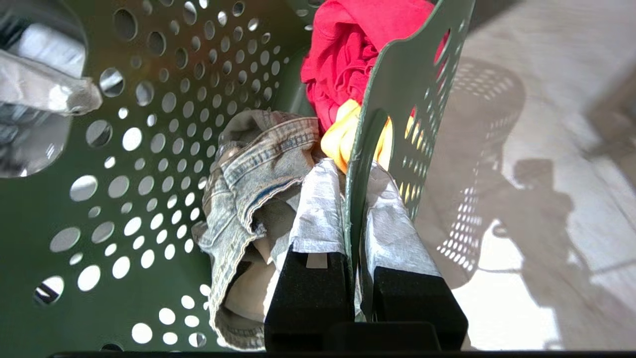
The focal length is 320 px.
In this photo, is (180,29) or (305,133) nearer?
(180,29)

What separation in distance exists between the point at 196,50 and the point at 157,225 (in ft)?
0.470

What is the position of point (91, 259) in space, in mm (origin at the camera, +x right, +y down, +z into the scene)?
(-156, 56, 219)

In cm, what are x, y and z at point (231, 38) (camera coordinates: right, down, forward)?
(-7.4, -12.0, 27.4)

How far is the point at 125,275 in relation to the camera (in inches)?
9.47

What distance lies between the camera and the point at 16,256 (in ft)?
0.599

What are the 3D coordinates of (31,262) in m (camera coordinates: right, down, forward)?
(-0.169, 0.050, 0.188)

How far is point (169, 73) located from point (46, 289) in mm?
160

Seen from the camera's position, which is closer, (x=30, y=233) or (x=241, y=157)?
(x=30, y=233)

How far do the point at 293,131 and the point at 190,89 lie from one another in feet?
0.345

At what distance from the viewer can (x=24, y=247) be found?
184 mm

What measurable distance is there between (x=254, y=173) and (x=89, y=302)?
15.6cm

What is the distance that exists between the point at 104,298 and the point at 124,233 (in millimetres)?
47

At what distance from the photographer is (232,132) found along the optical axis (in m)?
0.319

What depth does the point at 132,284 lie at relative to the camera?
0.810 ft

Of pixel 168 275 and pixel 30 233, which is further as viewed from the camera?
pixel 168 275

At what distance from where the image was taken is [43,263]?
0.193 m

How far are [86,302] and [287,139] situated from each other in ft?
0.670

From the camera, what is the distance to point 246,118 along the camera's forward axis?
0.319 m

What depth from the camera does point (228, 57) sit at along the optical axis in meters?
0.277

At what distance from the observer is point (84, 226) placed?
212mm
